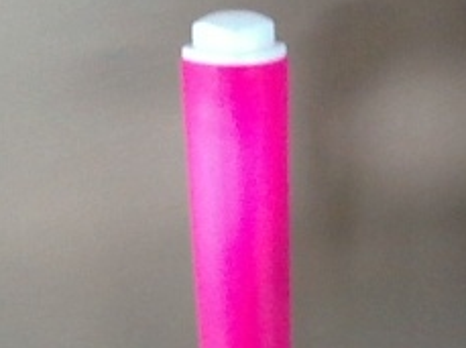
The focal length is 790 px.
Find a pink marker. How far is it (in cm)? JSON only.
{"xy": [233, 64], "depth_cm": 10.8}
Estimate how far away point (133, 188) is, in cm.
16.2
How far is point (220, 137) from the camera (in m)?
0.113
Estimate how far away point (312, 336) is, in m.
0.176
